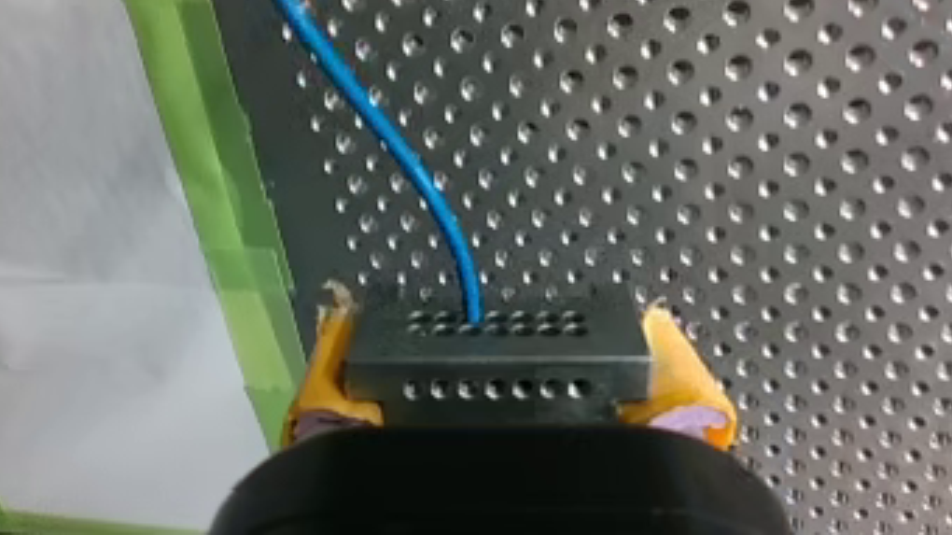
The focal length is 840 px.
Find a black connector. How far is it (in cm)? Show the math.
Pixel: (502, 368)
Opposite edges: (348, 358), (647, 354)
Size in the image = sqrt((647 - 348)**2 + (358 - 354)**2) = 299 px
Actual size ~ 4.0 cm
Distance from the camera = focal length * actual size / size in the image = 840 * 4.0 / 299 = 11.2 cm
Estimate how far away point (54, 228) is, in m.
0.44
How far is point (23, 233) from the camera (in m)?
0.45
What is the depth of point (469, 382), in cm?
11.4
